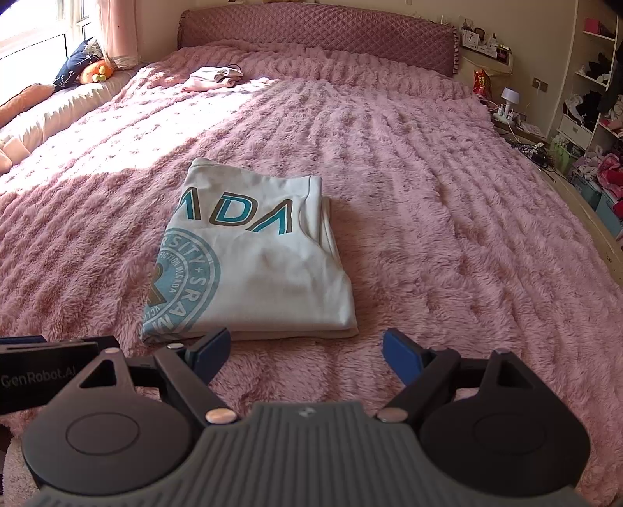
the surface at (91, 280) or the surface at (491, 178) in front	The surface at (91, 280)
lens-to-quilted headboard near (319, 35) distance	1.53 m
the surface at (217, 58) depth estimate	1.40 m
